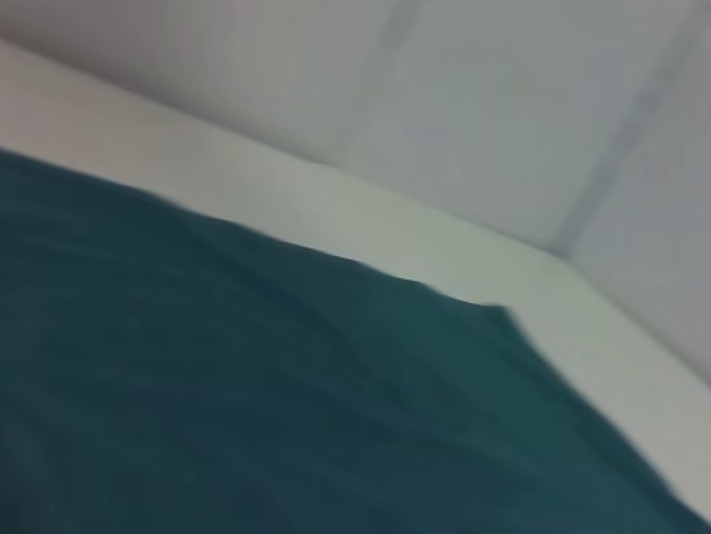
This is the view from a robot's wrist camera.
how far away is the white counter at (601, 338) from the camera in this shot
Answer in mm.
Answer:
990 mm
Could you check if point (523, 470) is closer to the camera than 1200 mm?
Answer:
Yes
At what distance from the camera does point (696, 30) appear in mm?
Answer:
1143 mm
